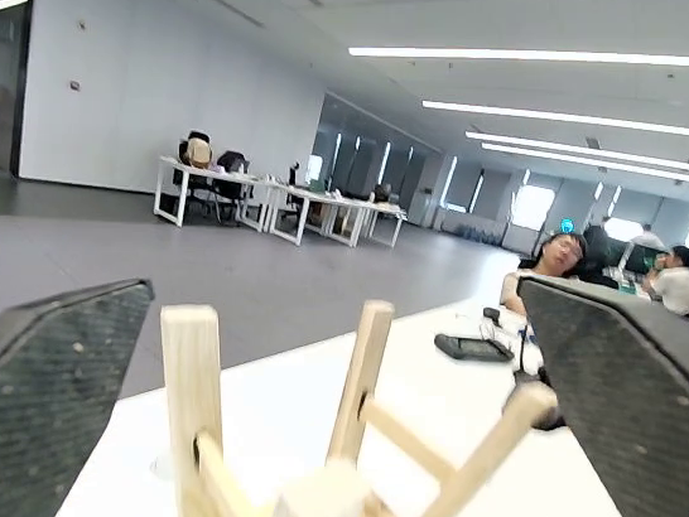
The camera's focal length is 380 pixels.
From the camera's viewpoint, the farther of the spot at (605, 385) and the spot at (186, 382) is the spot at (186, 382).
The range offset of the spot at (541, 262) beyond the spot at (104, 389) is 1612mm.
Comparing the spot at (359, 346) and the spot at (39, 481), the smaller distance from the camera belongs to the spot at (39, 481).
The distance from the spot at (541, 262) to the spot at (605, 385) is 1835mm.
